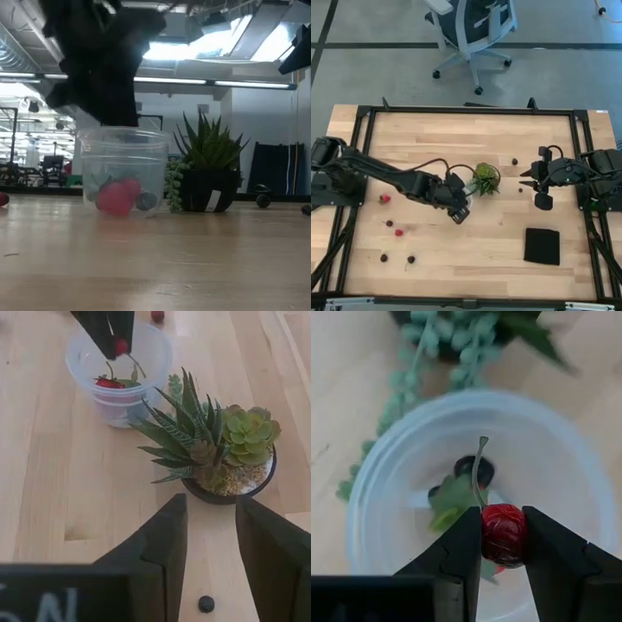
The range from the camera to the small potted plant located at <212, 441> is 23.8 centimeters.
